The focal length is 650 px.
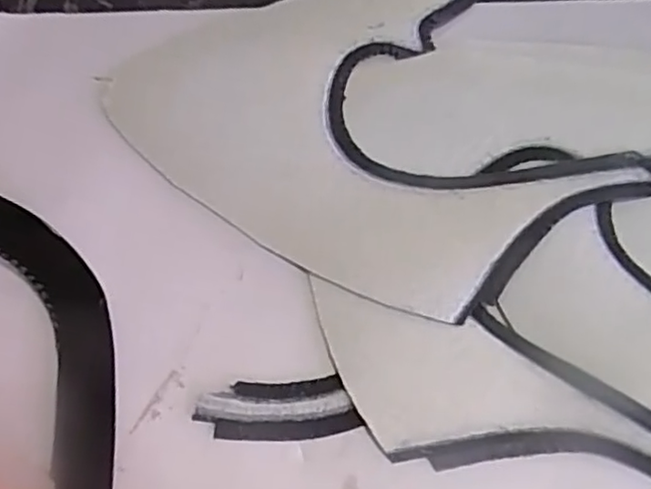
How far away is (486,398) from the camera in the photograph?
201 mm

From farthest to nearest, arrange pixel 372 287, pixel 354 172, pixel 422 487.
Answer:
1. pixel 354 172
2. pixel 372 287
3. pixel 422 487

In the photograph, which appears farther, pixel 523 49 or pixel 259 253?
pixel 523 49

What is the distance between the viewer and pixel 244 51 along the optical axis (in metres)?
0.284

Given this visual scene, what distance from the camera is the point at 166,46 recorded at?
0.945ft

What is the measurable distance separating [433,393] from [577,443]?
0.148ft

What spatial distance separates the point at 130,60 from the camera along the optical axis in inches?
11.10

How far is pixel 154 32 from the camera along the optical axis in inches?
11.57

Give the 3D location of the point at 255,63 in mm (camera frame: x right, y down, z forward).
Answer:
(-30, -78, 280)

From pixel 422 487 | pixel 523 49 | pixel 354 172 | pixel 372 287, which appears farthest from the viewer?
pixel 523 49

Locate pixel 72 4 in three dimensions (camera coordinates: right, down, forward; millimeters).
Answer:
(-118, -112, 305)

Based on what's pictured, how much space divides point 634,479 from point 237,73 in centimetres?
20.9

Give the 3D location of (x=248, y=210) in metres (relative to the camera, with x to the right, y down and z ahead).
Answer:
(-0.028, -0.012, 0.239)

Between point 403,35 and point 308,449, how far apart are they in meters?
0.179

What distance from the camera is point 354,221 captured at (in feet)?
0.762

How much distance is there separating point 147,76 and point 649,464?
0.771 ft

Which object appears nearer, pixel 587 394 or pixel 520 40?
pixel 587 394

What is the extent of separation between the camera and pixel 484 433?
0.647 feet

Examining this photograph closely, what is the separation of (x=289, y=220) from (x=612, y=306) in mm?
113

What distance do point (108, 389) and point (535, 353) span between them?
0.137 m

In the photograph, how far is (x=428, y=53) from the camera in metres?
0.281

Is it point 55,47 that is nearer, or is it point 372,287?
point 372,287

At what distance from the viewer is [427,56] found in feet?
0.918
